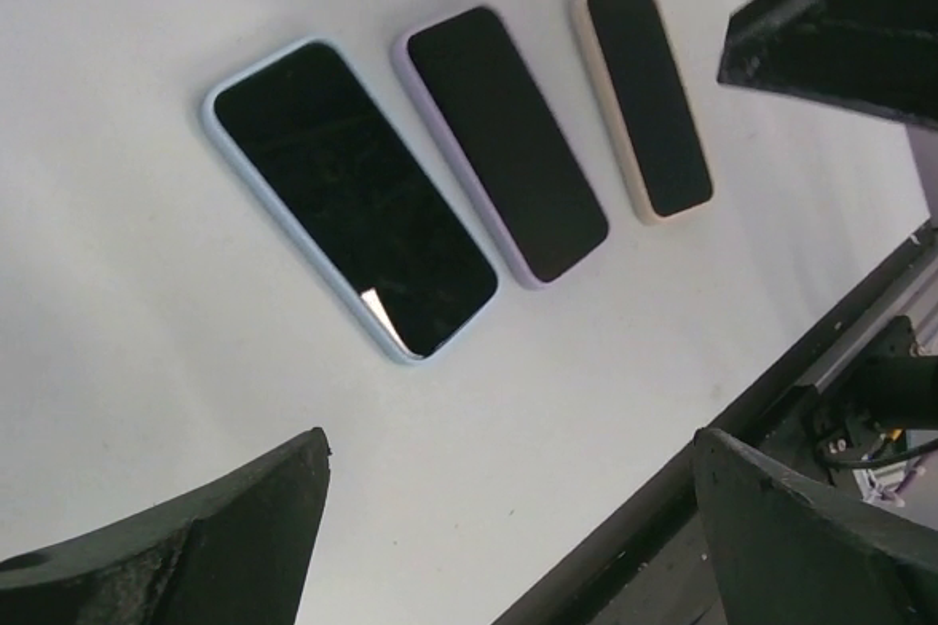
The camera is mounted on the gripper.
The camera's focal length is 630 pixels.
Prompt: Sideways, where's the black phone at column 622, row 32 compared to the fingertips?
Response: 7.2 centimeters right

Prompt: Is the phone case at column 220, row 139 positioned to the left or right of the gripper in this frame?
Response: Left

Prompt: How far does the hand need to go straight ahead to be even with the black phone at column 622, row 32?
Response: 33.8 centimeters

Prompt: Depth of the phone case at column 220, row 139 from the viewer?
Response: 26.1 centimeters

